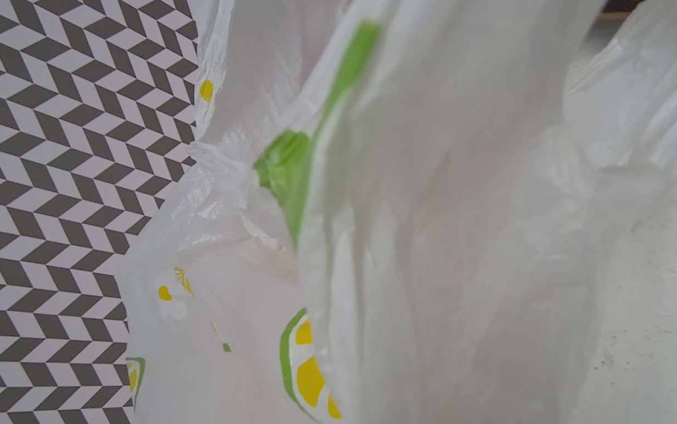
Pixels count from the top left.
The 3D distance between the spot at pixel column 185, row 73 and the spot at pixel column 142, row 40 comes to 53 millimeters.
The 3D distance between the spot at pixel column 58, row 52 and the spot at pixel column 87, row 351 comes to 315 millimeters.
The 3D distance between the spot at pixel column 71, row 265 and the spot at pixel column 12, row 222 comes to 65 millimeters.
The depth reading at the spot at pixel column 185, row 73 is 538 millimeters.
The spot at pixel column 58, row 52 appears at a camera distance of 467 millimeters.
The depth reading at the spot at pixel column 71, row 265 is 472 millimeters.
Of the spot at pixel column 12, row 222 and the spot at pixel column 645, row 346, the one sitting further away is the spot at pixel column 12, row 222.
